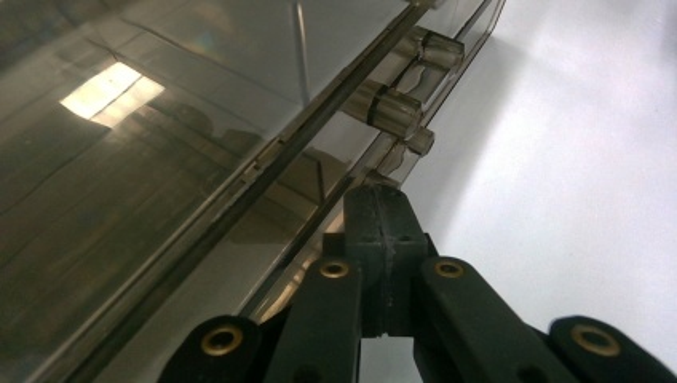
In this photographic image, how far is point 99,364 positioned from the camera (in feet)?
0.14

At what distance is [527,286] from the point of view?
113 millimetres

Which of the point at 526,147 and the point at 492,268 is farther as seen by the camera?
the point at 526,147

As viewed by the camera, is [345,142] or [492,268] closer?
[345,142]

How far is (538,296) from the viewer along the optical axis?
0.11 metres

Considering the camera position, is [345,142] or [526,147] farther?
[526,147]

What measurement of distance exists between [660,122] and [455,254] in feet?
0.40

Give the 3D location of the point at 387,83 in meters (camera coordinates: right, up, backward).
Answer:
(0.012, 0.026, -0.083)

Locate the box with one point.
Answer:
(198, 120)

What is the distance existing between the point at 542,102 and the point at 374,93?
117 mm

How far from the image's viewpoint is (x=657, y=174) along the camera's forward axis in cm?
13.8

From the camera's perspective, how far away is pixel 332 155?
0.07m

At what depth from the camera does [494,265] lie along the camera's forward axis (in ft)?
0.38

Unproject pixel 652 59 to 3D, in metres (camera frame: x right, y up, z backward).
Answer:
(0.161, 0.067, -0.175)

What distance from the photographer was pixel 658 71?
0.559ft

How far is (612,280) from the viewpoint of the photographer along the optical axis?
0.12 m

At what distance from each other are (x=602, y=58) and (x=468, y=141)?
9.8 centimetres
